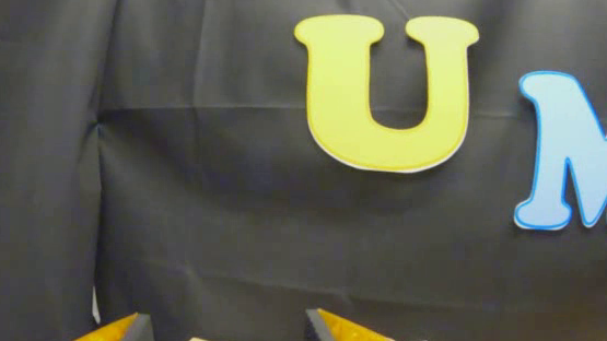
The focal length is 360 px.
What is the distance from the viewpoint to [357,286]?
2.129 feet

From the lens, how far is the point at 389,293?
63.7 cm

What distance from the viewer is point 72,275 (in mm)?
679

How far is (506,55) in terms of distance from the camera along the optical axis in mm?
551

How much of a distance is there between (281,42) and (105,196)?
590 millimetres

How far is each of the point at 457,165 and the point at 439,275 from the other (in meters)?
0.23

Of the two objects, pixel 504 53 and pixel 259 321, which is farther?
pixel 259 321

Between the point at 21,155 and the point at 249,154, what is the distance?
489mm

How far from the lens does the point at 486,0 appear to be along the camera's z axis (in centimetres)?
55.6

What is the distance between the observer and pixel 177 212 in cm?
71.8

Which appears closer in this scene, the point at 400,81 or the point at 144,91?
the point at 400,81

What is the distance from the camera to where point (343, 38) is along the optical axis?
632 millimetres

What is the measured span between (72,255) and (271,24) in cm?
76.1

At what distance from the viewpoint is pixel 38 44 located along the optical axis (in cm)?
56.0

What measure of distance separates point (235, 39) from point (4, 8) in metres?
0.53

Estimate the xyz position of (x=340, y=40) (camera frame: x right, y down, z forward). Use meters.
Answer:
(0.082, -0.279, 0.632)

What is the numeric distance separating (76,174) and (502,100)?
0.92 m

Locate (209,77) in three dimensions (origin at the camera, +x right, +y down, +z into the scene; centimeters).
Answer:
(-19.2, -22.5, 69.3)

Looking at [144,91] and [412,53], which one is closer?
[412,53]

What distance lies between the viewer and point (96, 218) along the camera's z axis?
0.76 metres

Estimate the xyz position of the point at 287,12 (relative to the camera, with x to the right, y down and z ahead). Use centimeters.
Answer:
(-1.8, -37.1, 66.1)
